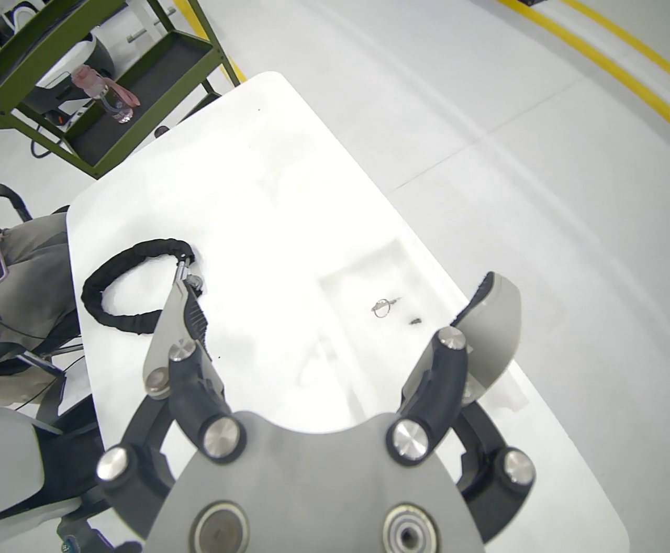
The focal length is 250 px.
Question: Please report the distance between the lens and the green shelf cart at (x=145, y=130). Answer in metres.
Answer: 0.82 metres

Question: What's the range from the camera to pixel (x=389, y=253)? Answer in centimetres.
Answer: 36 centimetres

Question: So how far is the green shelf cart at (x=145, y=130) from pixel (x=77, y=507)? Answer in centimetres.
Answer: 113 centimetres

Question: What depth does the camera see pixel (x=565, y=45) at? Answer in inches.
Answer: 46 inches

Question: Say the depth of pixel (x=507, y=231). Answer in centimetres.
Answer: 95 centimetres

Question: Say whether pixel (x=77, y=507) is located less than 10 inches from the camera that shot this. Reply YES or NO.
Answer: NO

